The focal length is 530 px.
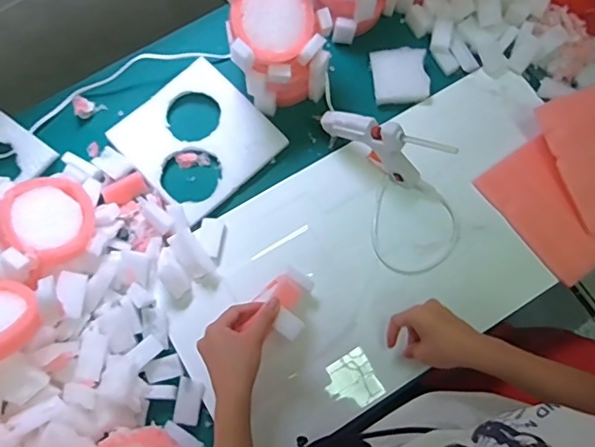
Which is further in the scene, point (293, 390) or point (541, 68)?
point (541, 68)

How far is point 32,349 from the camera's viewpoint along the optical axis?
0.579 m

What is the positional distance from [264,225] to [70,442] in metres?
0.329

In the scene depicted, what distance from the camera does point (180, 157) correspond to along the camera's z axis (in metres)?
0.724

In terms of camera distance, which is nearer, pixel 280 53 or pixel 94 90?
pixel 280 53

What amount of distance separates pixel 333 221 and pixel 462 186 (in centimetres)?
17.8

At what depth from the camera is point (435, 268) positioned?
26.68 inches

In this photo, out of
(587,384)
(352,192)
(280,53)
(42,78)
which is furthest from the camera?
(42,78)

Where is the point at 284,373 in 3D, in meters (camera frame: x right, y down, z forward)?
(-0.016, 0.179, 0.635)

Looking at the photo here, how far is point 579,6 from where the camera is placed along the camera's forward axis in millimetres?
729

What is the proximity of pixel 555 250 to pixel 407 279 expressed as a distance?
0.194 m

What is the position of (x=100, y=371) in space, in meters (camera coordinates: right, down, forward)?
(-0.218, 0.164, 0.588)

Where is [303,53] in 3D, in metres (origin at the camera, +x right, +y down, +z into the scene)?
(0.008, -0.202, 0.635)

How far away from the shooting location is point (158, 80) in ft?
2.505

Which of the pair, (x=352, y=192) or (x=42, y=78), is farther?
(x=42, y=78)

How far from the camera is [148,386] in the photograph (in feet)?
2.010

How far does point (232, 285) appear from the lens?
2.195ft

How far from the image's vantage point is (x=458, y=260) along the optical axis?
68.3 cm

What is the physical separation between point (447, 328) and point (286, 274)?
189 millimetres

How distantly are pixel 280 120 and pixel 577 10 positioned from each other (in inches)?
17.17

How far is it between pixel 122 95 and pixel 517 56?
22.21 inches

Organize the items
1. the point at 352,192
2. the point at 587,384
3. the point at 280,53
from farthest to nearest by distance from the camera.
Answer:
the point at 352,192 > the point at 280,53 > the point at 587,384

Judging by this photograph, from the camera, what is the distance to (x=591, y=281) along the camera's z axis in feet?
4.754
